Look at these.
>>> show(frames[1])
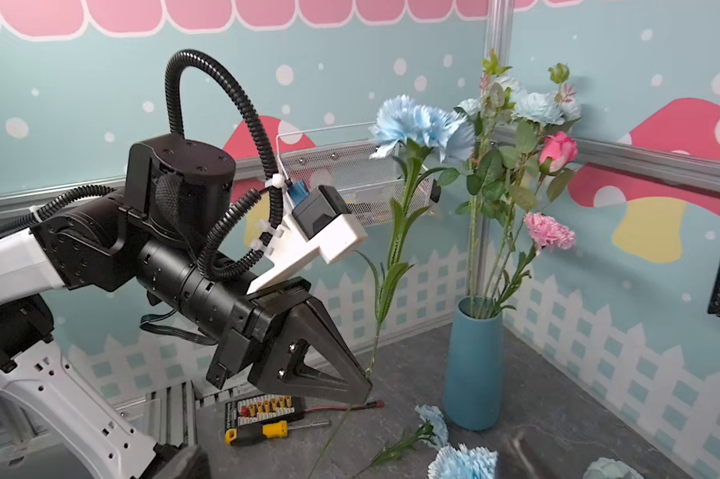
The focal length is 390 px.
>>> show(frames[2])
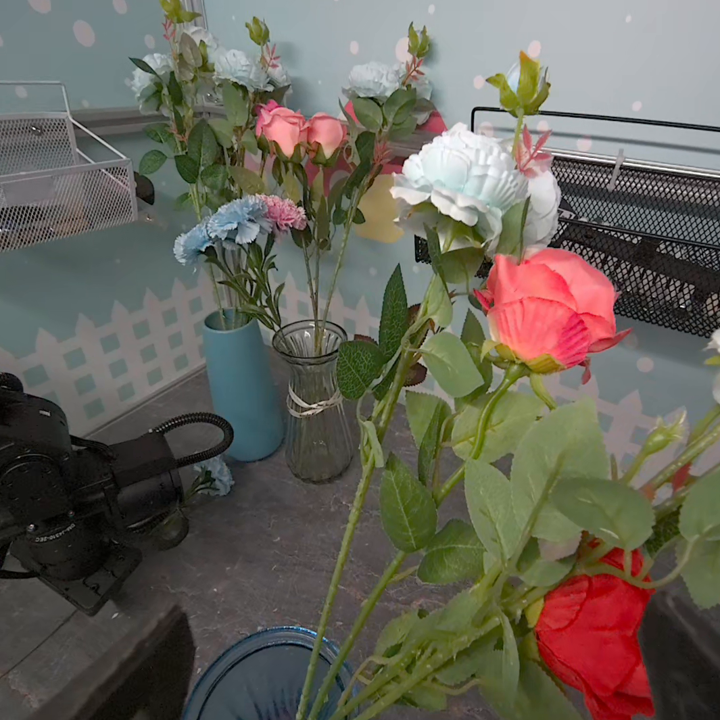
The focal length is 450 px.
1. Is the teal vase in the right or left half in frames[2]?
left
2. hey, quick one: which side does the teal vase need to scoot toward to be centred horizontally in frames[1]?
left
